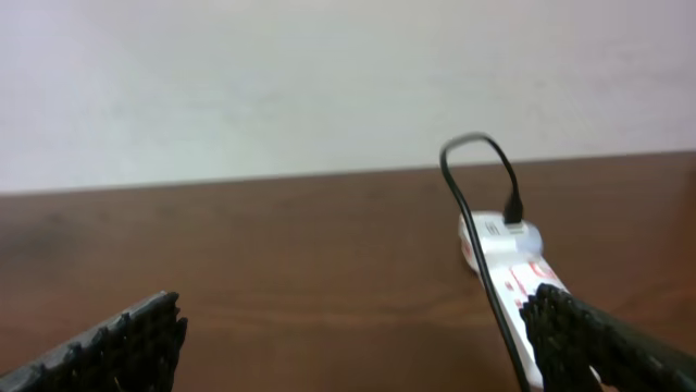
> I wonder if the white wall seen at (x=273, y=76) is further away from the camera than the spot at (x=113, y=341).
Yes.
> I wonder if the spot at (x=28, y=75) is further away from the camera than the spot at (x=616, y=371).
Yes.
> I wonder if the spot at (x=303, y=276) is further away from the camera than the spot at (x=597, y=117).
No.
